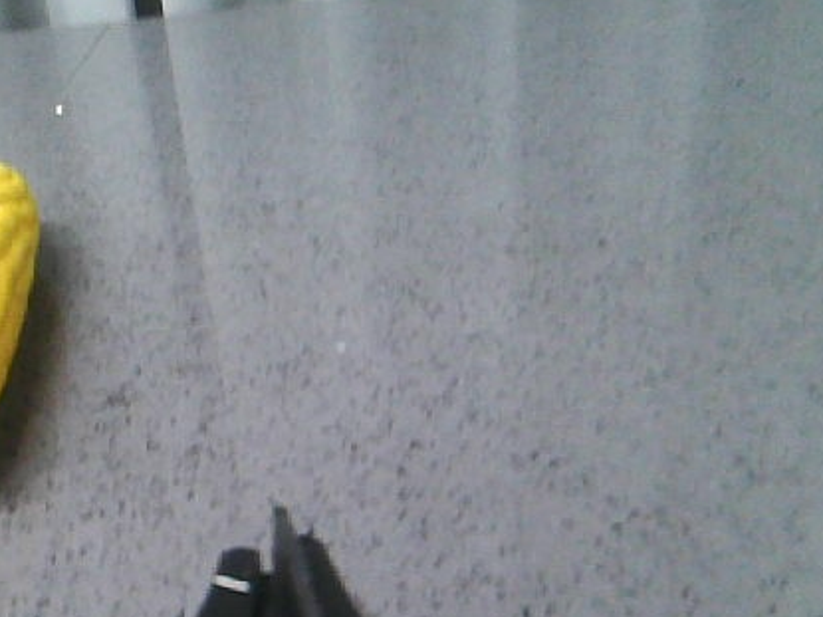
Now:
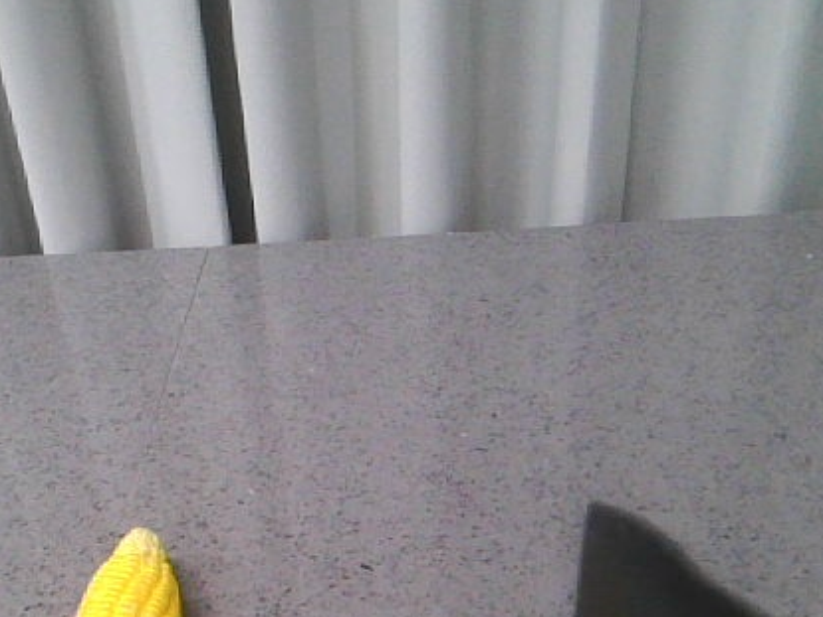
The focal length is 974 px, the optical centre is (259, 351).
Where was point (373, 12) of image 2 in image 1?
out of view
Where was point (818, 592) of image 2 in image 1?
[788, 179]
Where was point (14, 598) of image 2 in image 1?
out of view
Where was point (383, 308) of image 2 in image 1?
[300, 46]
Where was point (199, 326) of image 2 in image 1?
[94, 72]
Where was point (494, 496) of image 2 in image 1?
[418, 151]
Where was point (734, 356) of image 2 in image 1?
[684, 43]
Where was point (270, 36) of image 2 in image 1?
out of view
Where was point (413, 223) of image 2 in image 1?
out of view
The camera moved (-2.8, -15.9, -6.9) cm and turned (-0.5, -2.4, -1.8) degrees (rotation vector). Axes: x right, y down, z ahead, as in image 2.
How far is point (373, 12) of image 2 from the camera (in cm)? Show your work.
Same point in image 1: out of view, so can't triangulate
Depth ≈ 68.2 cm
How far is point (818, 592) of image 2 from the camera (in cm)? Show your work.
Same point in image 1: (788, 179)
Lens distortion: small
Without the rotation = (788, 179) rotated by (0.5, 2.4, 1.8) degrees = (848, 184)
Disparity in y = 184 − 592 = -408 px
Pixels from centre = 184 − 351 = -167 px
Depth = (focal length × move down − pixels from centre × move ahead) ÷ disparity = (974 × (-15.9) − (-167) × (-6.9)) ÷ (-408) = (-15486.6 − 1152.3) ÷ (-408) = -16638.9 ÷ (-408) = 40.8 cm
